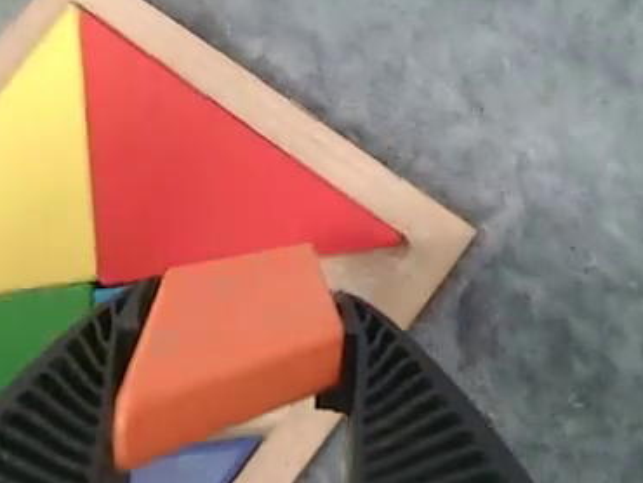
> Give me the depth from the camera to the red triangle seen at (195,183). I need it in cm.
around 17.6 cm
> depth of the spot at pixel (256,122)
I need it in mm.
around 177 mm
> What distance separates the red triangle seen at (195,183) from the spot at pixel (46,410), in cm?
around 8.4 cm
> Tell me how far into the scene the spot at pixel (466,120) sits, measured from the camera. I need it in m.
around 0.181 m
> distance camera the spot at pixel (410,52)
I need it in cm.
around 18.5 cm
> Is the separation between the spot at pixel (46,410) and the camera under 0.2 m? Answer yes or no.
yes
